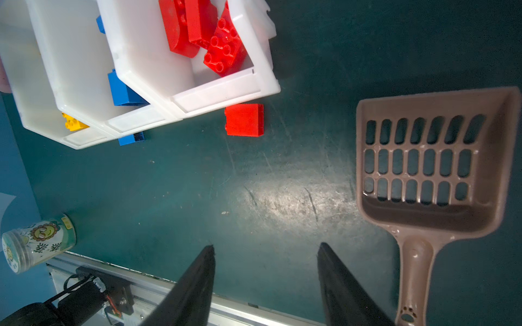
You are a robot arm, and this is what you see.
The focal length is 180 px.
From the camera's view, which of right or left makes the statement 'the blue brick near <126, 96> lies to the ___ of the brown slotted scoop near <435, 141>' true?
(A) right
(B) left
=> (B)
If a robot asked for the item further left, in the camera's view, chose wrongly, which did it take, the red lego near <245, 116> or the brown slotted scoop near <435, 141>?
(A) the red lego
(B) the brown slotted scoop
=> (B)
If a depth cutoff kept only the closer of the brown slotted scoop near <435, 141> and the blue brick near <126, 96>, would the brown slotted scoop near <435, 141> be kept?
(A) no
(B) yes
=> (B)
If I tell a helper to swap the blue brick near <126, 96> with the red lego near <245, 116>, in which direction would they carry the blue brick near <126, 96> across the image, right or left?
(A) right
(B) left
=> (A)
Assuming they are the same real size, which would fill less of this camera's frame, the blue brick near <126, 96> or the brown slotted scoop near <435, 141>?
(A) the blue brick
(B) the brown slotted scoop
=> (A)
